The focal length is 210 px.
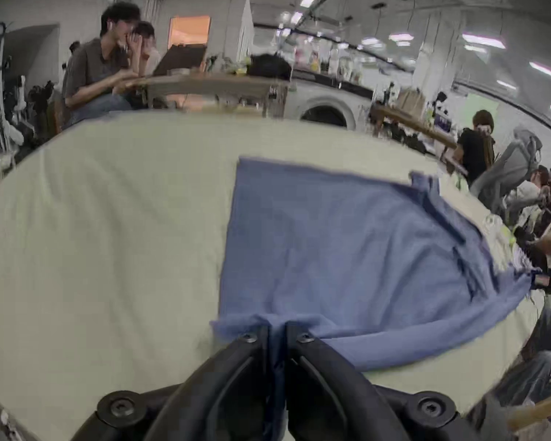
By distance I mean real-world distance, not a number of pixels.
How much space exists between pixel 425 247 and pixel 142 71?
1.468 metres

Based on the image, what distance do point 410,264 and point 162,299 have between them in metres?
0.340

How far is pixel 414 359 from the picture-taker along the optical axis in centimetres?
15.8

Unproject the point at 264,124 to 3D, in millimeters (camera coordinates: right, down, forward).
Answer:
(-45, -395, 798)

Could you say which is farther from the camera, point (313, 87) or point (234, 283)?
point (313, 87)

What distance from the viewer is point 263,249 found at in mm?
259

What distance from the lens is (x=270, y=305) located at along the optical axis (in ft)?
0.659

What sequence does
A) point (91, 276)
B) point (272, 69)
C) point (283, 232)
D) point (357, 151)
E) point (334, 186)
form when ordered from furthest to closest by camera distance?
point (272, 69) → point (357, 151) → point (334, 186) → point (283, 232) → point (91, 276)

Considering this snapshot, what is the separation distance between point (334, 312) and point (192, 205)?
9.75 inches

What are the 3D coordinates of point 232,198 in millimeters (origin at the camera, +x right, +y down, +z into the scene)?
(-69, -36, 333)

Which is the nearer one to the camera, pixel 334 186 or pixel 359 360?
pixel 359 360

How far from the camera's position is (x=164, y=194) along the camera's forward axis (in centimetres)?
31.4

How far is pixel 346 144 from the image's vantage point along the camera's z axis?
772 mm

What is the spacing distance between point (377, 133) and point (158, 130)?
1.457m

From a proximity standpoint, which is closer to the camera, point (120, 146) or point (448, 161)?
point (120, 146)

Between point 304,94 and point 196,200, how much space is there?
1.177m

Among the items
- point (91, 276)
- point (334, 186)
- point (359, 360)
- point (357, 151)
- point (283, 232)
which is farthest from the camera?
point (357, 151)

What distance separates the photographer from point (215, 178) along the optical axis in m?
0.379

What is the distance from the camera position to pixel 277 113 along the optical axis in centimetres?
128.3

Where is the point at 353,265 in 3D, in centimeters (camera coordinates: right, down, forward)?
(10.5, 5.9, 26.2)

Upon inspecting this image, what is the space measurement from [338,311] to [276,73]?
50.04 inches

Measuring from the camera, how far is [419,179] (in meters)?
0.480

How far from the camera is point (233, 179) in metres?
0.385
